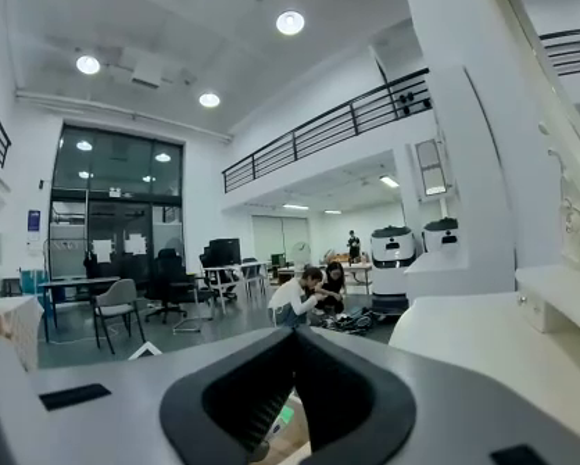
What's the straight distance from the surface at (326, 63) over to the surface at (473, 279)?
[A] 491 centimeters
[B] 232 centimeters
A

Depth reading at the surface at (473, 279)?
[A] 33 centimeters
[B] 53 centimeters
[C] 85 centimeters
C

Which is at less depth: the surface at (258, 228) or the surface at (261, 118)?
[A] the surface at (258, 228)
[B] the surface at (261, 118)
B

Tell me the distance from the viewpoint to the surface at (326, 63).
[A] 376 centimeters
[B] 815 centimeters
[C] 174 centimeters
A

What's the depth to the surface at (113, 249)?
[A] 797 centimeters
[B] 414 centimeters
B

